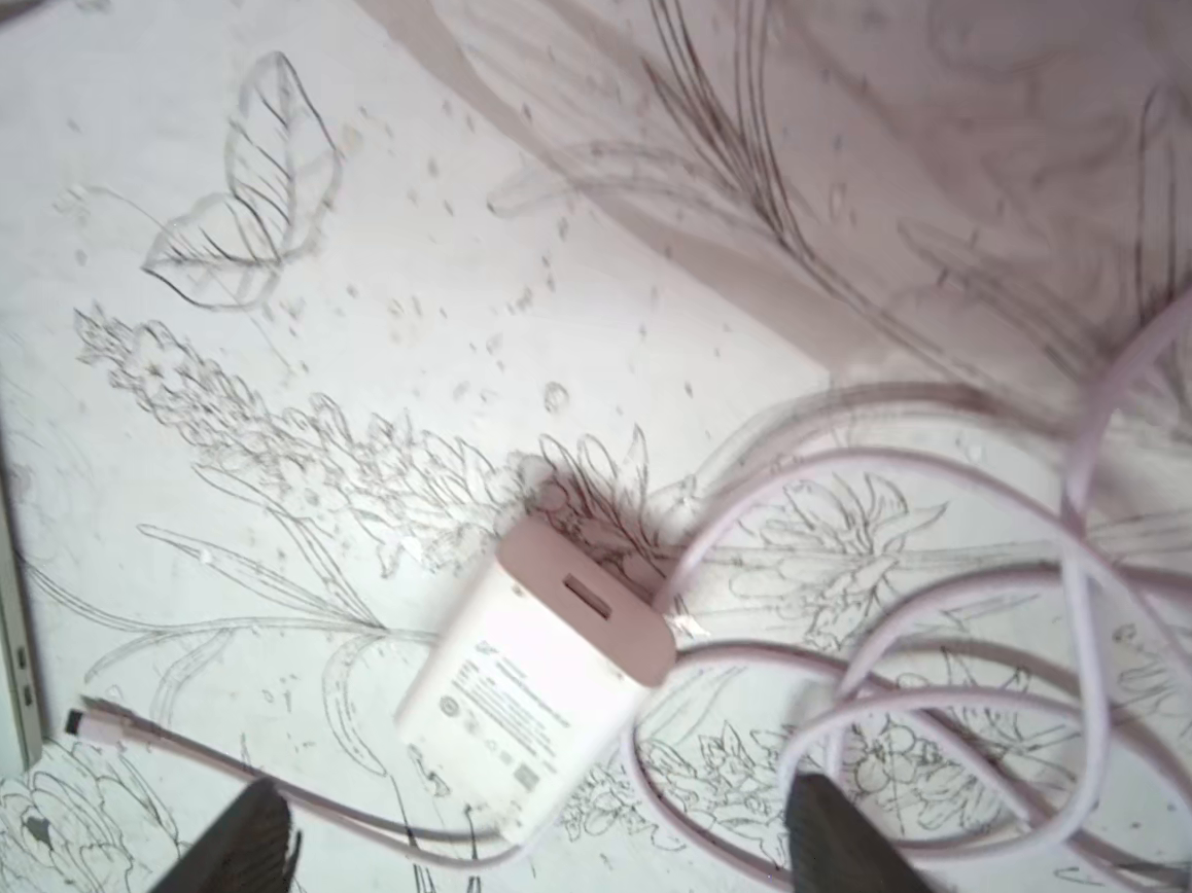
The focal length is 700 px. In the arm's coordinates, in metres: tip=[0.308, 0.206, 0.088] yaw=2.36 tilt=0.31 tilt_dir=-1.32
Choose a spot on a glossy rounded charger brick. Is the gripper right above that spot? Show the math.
Glossy rounded charger brick: pixel (525, 675)
Spot straight below the gripper: (628, 547)
Error right in the image ~ -0.018 m
Error up in the image ~ -0.019 m
Image right, in the arm's axes = (cos(yaw), sin(yaw)) = (cos(2.36), sin(2.36)) = (-0.710, 0.704)
Image up, in the arm's axes = (-sin(yaw), cos(yaw)) = (-0.704, -0.710)
Move = error right * image right + error up * image up = -0.018 * (-0.710, 0.704) + (-0.019) * (-0.704, -0.710) = (0.026, 0.001) m
Target = tip + move = (0.308, 0.206) + (0.026, 0.001) = (0.334, 0.207) m
Length of the move = sqrt(0.026**2 + 0.001**2) = 0.026 m
Lined up (within 0.02 m)? 0.026 >= 0.02, so no
